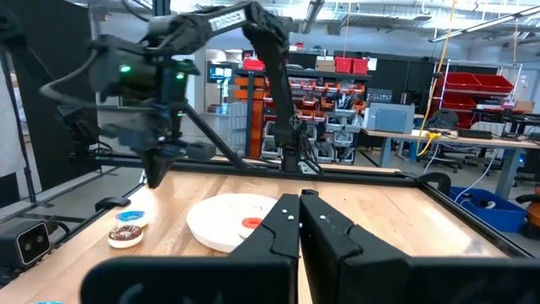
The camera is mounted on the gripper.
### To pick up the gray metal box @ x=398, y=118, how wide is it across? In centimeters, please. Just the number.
23.4

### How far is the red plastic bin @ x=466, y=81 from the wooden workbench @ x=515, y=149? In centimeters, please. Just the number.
128.1

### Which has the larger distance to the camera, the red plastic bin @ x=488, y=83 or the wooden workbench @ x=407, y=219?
red plastic bin

